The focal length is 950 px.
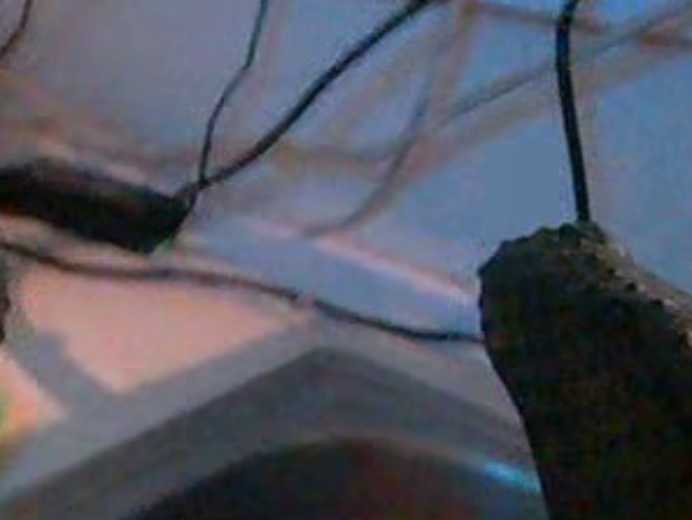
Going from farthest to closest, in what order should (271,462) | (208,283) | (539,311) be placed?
(208,283) > (271,462) > (539,311)

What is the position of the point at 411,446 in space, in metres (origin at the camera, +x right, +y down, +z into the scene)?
(0.029, 0.088, 0.470)

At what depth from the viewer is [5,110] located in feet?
2.362

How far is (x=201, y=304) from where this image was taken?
0.560 meters

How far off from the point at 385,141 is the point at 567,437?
46.7 centimetres

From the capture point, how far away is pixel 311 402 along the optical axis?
48.3 cm

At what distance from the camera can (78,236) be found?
61.6 centimetres

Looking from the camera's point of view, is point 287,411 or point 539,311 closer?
point 539,311

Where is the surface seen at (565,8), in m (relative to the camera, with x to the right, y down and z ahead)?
(0.096, -0.113, 0.429)

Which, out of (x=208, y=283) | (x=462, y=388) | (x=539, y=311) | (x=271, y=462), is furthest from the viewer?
(x=208, y=283)

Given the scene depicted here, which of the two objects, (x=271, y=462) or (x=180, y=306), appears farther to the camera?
(x=180, y=306)

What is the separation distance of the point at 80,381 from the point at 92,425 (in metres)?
0.039

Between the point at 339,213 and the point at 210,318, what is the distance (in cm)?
10.6

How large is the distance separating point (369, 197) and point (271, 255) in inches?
3.13

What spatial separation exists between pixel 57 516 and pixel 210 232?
302mm

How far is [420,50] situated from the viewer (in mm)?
521

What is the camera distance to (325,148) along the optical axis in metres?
0.573

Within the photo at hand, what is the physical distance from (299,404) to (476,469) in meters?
0.088

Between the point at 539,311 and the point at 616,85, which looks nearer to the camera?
the point at 539,311

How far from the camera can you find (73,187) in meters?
0.623

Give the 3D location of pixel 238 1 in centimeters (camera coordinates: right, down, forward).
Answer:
(-6.7, -16.4, 57.8)

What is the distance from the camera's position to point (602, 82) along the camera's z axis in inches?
19.00

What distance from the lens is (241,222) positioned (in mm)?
618
